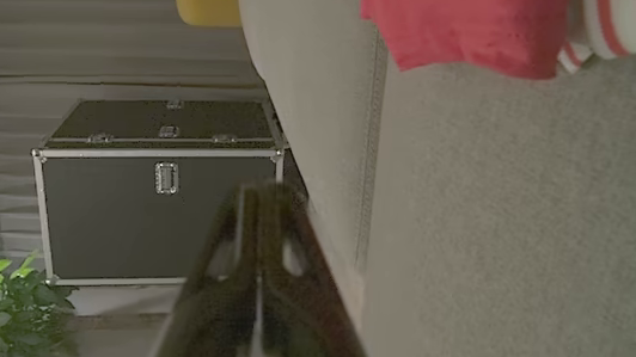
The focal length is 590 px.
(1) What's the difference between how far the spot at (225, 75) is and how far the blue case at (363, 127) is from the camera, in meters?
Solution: I don't see a blue case.
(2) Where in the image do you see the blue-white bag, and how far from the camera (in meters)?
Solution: I can't find the blue-white bag in this picture.
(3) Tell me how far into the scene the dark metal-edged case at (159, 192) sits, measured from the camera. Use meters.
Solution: The camera is 2.75 m from the dark metal-edged case at (159, 192).
